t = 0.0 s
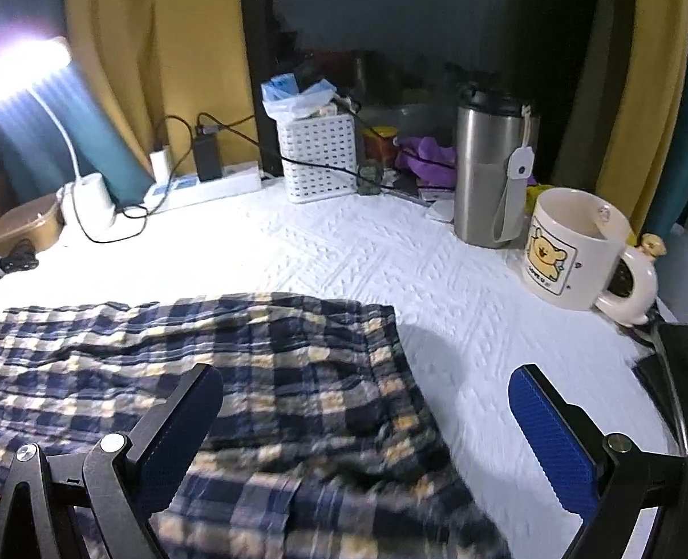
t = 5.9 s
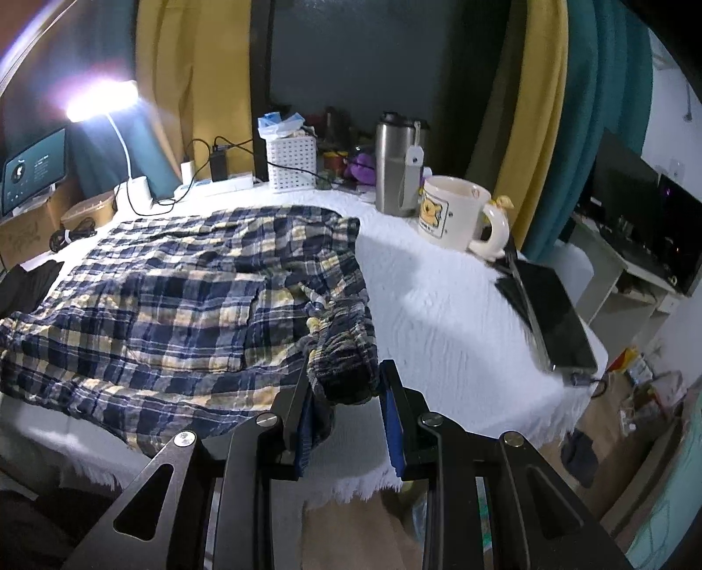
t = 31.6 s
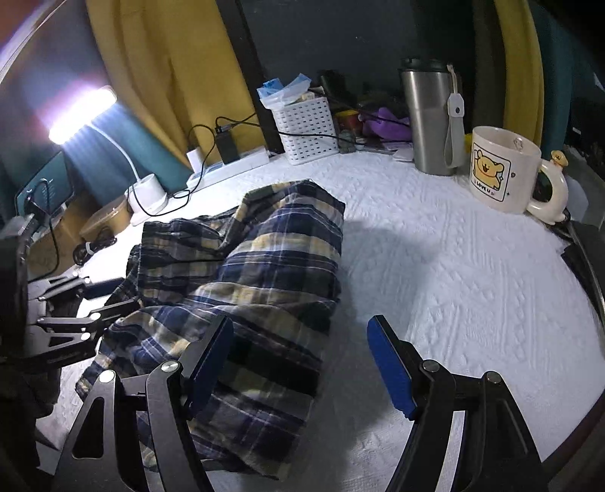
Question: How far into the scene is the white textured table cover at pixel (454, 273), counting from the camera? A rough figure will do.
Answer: 0.17 m.

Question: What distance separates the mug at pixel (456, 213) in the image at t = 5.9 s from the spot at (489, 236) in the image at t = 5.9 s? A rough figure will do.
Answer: 0.06 m.

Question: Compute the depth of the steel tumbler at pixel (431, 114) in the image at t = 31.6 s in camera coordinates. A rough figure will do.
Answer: 0.22 m.

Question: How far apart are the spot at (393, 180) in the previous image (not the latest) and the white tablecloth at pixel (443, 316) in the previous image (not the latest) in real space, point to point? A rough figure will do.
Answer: 0.23 m.

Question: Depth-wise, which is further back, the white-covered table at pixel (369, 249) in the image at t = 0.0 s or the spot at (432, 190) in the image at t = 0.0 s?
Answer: The spot at (432, 190) in the image at t = 0.0 s.

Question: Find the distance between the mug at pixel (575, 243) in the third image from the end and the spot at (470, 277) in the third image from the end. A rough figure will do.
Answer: 0.11 m.

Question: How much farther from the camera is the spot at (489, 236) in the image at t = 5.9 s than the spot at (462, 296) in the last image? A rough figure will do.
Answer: 0.17 m.

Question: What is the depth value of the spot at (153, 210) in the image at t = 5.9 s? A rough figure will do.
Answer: 0.46 m.

